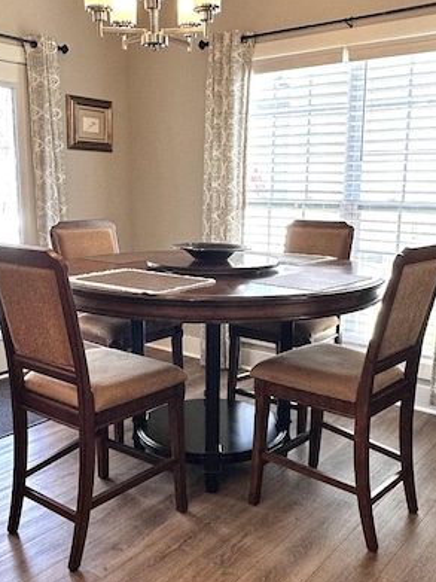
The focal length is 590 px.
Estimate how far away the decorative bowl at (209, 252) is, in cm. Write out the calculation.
Endpoints: (178, 247), (240, 249)
Physical span ≈ 27.0 cm
Span in the image = √((240 - 178)² + (249 - 247)²) = 62 px
Depth = focal length · physical span / span in the image = 590 · 27.0 / 62 = 256.9 cm
